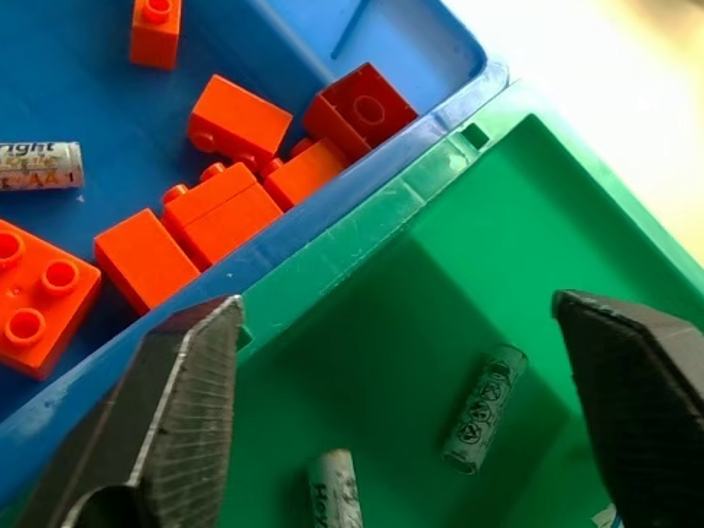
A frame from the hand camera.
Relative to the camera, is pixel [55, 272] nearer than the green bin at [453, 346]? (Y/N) Y
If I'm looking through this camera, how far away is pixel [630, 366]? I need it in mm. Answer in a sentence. Seen from the camera, pixel [630, 366] lies at a depth of 75 millimetres.
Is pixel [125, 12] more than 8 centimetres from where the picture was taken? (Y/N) Y
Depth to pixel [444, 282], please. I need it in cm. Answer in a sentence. From the lens, pixel [444, 282] is about 20.8 centimetres away.
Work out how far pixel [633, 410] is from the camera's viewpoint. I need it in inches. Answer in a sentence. From the lens, pixel [633, 410] is about 2.9 inches away.
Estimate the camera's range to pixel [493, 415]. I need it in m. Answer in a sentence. Relative to the camera, pixel [493, 415] sits at a depth of 0.190 metres.
